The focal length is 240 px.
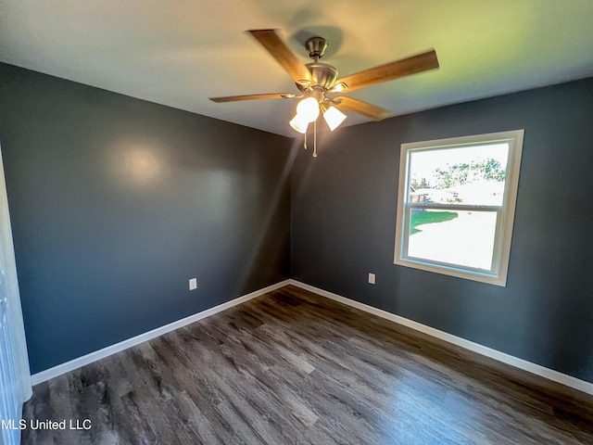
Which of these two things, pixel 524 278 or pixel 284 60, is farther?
pixel 524 278

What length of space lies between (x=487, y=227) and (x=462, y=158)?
671mm

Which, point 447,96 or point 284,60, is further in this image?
point 447,96

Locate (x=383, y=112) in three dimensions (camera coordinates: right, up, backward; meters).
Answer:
(0.62, 0.78, -1.70)

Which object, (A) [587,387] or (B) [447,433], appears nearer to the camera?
(B) [447,433]

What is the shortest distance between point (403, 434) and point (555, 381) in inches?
57.0

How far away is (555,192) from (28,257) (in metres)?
3.94

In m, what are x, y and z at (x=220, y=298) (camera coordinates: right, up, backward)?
(-0.94, -0.94, -2.94)

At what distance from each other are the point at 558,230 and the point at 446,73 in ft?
4.81

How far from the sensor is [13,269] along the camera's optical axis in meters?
1.56

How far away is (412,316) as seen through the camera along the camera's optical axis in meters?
2.62

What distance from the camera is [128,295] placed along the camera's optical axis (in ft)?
7.29

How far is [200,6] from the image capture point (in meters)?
1.08

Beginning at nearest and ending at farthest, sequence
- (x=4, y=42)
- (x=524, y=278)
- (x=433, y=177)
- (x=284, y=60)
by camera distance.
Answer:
(x=284, y=60) → (x=4, y=42) → (x=524, y=278) → (x=433, y=177)

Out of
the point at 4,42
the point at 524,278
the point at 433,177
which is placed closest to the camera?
the point at 4,42

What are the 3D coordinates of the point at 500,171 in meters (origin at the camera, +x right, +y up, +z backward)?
(1.76, 0.44, -2.06)

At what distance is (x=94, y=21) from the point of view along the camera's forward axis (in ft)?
3.90

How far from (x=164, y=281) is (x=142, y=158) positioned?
1215mm

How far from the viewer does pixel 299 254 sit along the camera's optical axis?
145 inches

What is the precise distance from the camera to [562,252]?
5.99ft

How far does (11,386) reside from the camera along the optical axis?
4.42 ft

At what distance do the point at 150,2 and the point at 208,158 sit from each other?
1.67m

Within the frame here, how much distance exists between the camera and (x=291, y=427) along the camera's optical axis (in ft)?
4.92
